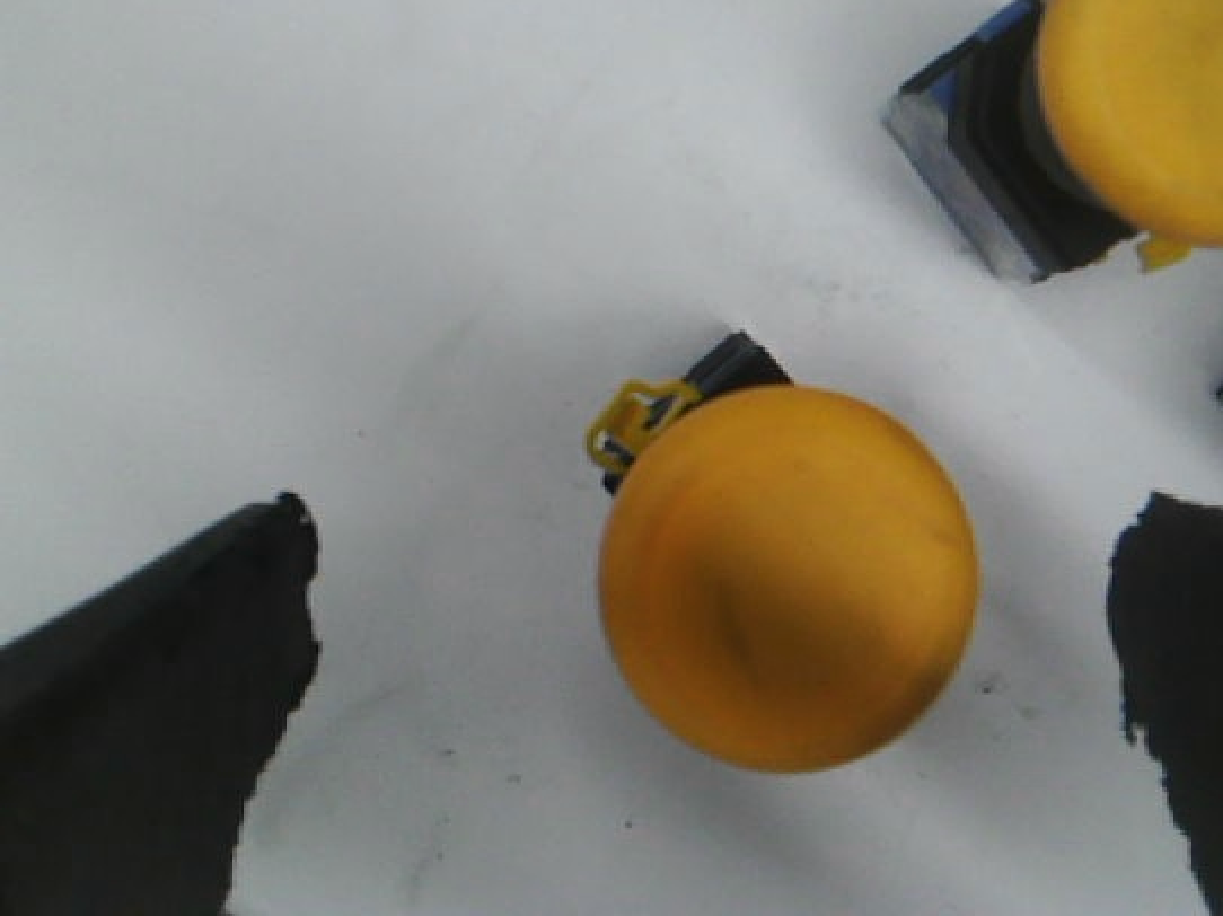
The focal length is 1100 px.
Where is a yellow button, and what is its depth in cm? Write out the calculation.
Pixel: (790, 565)
Opposite edges: (645, 704), (928, 453)
Size in pixels = sqrt((928 - 645)^2 + (704 - 453)^2) = 378 px
Real size: about 3.8 cm
Depth = focal length * real size / size in pixels = 1100 * 3.8 / 378 = 11.1 cm
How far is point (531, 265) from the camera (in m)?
0.181
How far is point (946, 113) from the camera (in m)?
0.160
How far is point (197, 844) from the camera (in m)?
0.080
